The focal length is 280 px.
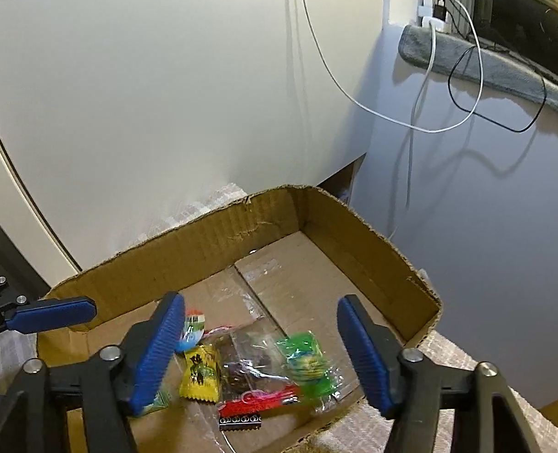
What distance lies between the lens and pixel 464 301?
0.611 meters

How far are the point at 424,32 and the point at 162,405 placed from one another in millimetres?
643

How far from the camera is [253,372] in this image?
0.159 m

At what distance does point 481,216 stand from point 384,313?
0.450m

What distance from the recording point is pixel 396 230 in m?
0.698

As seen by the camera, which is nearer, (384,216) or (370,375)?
(370,375)

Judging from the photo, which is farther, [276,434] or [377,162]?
[377,162]

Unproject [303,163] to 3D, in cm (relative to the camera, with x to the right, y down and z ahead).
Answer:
(4.4, -11.0, 48.7)

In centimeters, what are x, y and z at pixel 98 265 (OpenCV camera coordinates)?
(-13.9, 3.0, 18.6)

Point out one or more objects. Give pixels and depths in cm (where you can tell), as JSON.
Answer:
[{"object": "red packet", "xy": [256, 400], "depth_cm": 15.0}, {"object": "clear dark packet", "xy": [242, 364]}, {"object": "shallow cardboard box", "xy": [375, 251], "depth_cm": 21.1}, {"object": "yellow packet", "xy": [201, 373], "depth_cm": 18.0}, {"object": "green packet", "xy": [309, 359], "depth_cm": 16.5}, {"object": "egg-shaped snack", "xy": [192, 329], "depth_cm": 19.5}]

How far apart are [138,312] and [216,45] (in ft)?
0.917

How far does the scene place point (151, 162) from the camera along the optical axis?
0.278 m

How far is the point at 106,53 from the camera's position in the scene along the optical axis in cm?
17.9

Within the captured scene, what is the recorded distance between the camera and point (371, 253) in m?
0.216

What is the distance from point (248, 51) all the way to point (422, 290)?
30.3 centimetres

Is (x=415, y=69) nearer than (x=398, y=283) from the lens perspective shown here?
No

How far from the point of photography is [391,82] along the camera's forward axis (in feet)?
1.646

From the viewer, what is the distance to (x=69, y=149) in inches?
7.91
